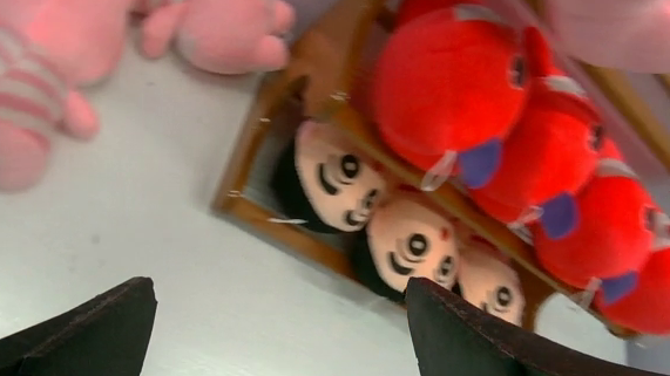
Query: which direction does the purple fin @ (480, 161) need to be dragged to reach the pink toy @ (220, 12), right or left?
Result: Left.
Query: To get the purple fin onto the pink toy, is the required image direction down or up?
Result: Up.
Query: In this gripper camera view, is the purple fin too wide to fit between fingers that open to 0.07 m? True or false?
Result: False.
